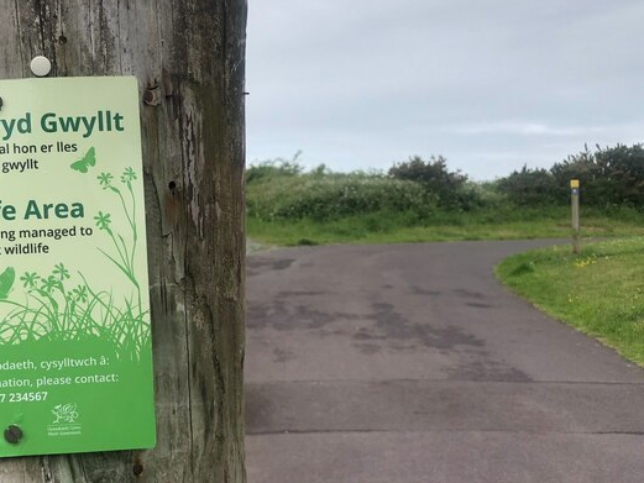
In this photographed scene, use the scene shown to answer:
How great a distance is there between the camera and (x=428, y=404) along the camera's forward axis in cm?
893

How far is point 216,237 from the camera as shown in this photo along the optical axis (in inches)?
69.2

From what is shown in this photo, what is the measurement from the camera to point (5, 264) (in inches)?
64.1

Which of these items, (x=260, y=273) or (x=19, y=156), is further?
(x=260, y=273)

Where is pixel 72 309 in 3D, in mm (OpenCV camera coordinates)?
(-414, 113, 1647)

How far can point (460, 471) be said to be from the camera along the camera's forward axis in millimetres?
6898

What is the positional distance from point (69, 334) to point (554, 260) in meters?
19.4

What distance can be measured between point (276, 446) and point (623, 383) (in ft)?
13.5

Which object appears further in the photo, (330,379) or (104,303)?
(330,379)

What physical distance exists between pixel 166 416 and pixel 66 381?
183 millimetres

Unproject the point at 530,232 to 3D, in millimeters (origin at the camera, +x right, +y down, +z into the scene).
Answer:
(6573, -258, 31842)

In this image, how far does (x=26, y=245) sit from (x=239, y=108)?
448 mm

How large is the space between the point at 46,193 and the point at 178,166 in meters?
0.22

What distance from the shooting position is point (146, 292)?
1671mm

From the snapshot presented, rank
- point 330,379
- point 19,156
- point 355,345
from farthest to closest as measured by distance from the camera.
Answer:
1. point 355,345
2. point 330,379
3. point 19,156

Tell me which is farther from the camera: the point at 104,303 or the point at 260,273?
the point at 260,273

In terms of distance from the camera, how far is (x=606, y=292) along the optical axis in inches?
617

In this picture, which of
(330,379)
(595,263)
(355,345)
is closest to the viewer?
(330,379)

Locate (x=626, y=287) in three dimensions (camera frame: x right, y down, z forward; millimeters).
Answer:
(4788, 728, 15940)

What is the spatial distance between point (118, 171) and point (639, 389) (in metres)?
8.84

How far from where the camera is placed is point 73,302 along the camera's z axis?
165 cm

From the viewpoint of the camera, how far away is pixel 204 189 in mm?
1733

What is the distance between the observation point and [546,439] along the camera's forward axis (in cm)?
781
